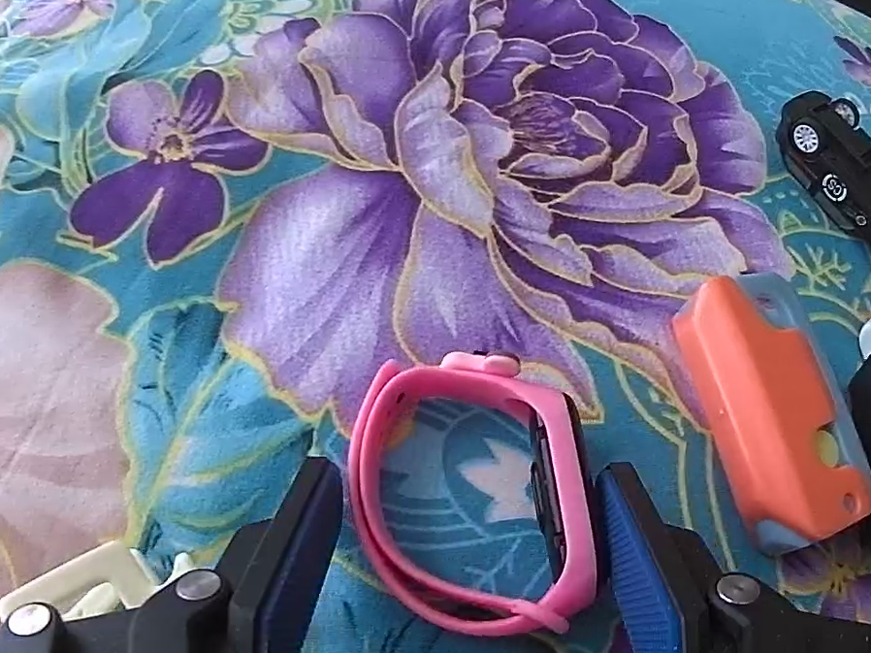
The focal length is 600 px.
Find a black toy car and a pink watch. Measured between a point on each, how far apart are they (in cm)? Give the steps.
Black toy car: at (841, 167), depth ≈ 16.6 cm
Pink watch: at (469, 377), depth ≈ 12.9 cm
Gap across the image ≈ 14.0 cm
Depth gap = 16.6 − 12.9 = 3.7 cm
Straight-line distance = √(gap across the image² + depth gap²) = √(14.0² + 3.7²) = 14.5 cm
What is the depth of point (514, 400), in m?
0.13
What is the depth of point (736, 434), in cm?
12.7
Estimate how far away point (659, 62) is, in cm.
21.4
